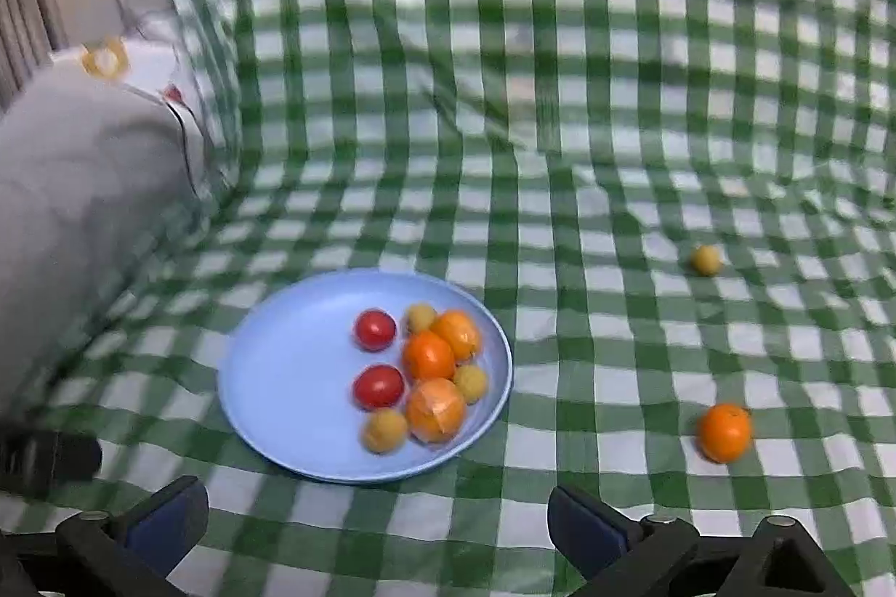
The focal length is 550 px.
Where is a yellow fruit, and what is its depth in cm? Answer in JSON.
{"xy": [384, 428], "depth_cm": 32.4}
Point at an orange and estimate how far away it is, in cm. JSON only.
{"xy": [724, 428], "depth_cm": 29.2}
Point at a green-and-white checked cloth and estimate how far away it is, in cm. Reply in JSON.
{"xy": [526, 88], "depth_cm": 54.6}
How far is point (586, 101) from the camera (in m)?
0.536
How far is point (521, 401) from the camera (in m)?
0.353
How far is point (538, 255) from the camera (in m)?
0.461
